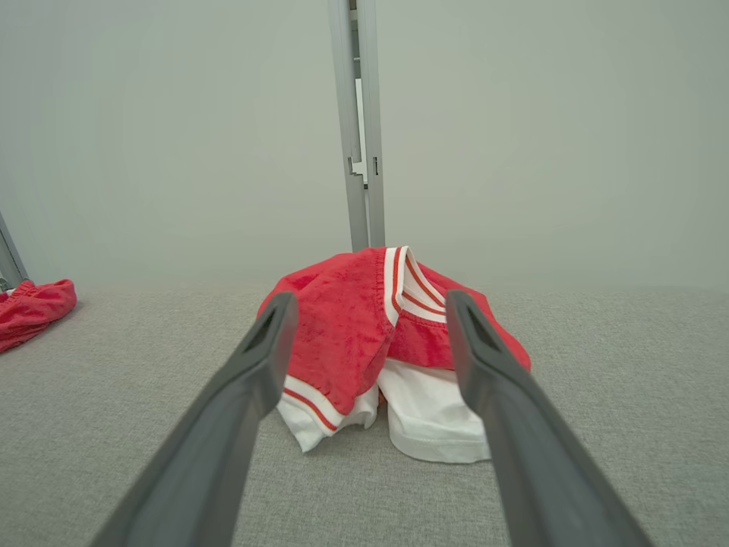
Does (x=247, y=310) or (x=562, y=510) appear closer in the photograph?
(x=562, y=510)

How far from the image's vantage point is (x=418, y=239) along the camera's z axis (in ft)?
2.630

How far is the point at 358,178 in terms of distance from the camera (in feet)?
2.578

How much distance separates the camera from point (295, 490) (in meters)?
0.242

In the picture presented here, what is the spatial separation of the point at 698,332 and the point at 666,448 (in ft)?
0.614

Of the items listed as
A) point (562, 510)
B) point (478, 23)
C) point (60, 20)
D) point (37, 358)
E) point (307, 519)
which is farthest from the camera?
point (60, 20)

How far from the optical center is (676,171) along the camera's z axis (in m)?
0.666

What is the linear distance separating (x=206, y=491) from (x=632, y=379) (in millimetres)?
357

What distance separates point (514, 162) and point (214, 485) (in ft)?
2.490

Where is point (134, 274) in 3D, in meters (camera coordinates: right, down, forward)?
(-0.609, 0.003, 0.979)

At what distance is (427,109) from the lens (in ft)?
2.299

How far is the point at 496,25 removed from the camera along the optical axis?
630 millimetres

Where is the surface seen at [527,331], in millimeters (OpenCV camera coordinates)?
(165, 59, 383)

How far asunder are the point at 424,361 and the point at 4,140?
3.978ft

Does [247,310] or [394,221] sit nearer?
[247,310]

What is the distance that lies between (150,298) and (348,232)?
1.414ft

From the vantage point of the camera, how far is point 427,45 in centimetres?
66.0

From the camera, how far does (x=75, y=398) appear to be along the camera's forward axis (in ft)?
1.090

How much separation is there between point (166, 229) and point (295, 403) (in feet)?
2.664

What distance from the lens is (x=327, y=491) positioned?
0.785 feet

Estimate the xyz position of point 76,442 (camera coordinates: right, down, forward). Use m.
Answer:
(-0.229, 0.134, 0.288)

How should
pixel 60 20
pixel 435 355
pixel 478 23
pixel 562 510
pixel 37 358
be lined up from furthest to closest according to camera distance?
1. pixel 60 20
2. pixel 478 23
3. pixel 37 358
4. pixel 435 355
5. pixel 562 510

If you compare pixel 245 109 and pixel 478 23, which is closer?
pixel 478 23
